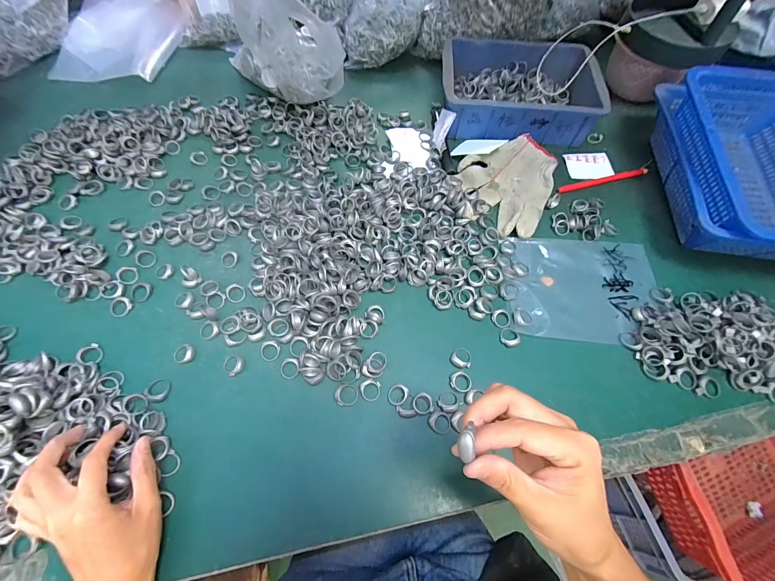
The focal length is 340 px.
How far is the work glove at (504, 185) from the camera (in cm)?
50.9
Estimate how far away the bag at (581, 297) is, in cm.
44.0
